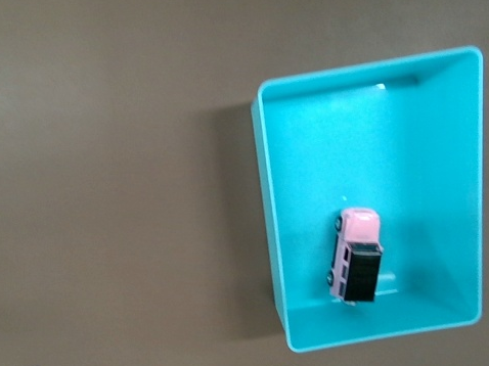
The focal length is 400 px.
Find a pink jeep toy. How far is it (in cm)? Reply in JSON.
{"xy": [358, 248], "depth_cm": 52.2}
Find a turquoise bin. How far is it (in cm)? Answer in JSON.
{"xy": [383, 136], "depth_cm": 53.2}
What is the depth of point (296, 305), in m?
0.584
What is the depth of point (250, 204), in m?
0.550
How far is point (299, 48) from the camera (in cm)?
50.9
